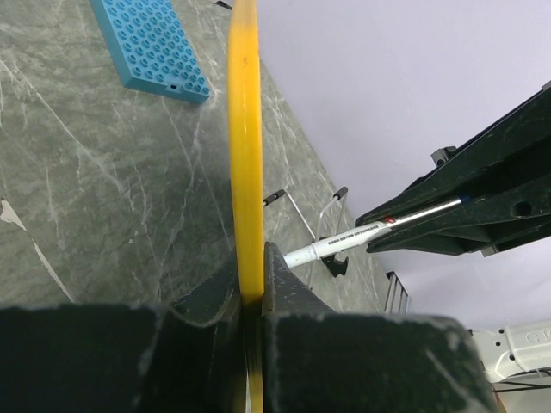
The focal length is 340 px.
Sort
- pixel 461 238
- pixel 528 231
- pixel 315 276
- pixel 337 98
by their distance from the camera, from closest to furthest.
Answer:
pixel 528 231, pixel 461 238, pixel 315 276, pixel 337 98

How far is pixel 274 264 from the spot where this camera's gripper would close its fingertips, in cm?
4.0

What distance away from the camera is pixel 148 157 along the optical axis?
0.355 m

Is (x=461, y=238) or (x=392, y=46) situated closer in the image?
(x=461, y=238)

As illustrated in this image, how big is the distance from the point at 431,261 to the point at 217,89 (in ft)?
1.991

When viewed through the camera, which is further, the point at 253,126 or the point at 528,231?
the point at 528,231

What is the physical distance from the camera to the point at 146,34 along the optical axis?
0.411 m

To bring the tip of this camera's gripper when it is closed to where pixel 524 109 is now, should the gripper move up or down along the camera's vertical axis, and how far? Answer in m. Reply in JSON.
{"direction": "up", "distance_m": 0.068}

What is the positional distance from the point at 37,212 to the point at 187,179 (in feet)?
0.539

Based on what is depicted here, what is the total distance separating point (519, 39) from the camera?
58.2 centimetres

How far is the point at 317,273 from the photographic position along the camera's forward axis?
0.532 m

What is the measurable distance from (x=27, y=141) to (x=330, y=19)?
0.626 meters

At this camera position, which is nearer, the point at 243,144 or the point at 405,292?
the point at 243,144

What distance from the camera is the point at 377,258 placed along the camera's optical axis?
78.4 cm

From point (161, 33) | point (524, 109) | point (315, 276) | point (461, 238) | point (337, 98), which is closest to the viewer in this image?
point (524, 109)

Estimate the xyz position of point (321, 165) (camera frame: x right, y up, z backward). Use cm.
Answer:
(10.5, 9.6, -75.4)

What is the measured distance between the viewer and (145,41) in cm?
40.2

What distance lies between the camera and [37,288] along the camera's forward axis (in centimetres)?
22.6

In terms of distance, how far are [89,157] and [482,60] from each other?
671 millimetres

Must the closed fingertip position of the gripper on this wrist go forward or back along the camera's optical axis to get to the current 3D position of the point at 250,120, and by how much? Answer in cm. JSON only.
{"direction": "back", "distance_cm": 8.5}

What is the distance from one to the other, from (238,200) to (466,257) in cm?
81.1

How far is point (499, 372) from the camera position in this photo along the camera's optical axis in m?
0.456

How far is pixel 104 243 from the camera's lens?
27.7cm

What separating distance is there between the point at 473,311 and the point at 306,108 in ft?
1.998

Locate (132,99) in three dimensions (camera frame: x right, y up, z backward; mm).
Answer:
(-158, 121, -371)

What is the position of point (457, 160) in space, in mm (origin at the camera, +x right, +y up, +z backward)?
(101, 27, -185)

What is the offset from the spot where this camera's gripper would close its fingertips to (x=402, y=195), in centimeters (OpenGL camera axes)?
(8.0, 2.5, -4.5)
